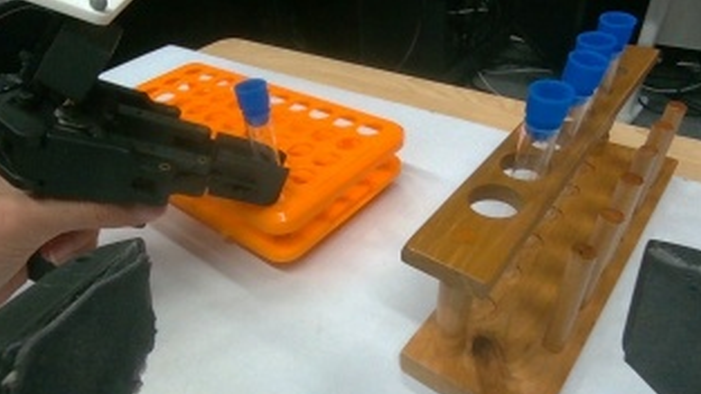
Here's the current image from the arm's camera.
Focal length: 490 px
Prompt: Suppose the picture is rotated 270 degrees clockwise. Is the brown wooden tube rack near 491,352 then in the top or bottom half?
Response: top

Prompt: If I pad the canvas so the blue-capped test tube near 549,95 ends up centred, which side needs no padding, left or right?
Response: left

